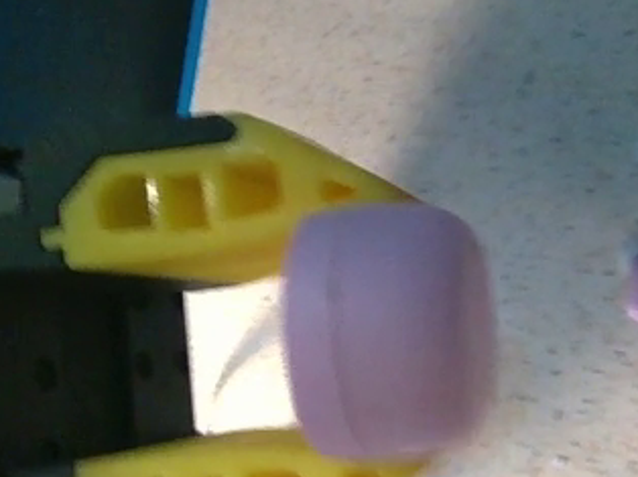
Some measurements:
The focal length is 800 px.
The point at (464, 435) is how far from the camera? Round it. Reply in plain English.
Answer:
Approximately 5in.
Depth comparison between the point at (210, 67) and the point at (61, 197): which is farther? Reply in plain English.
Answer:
Probably the point at (210, 67).
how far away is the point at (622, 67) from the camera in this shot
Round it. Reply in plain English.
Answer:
Estimated at 10in.
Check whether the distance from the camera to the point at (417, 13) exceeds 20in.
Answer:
No.
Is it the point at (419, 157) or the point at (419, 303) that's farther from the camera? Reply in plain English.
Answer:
It would be the point at (419, 157).
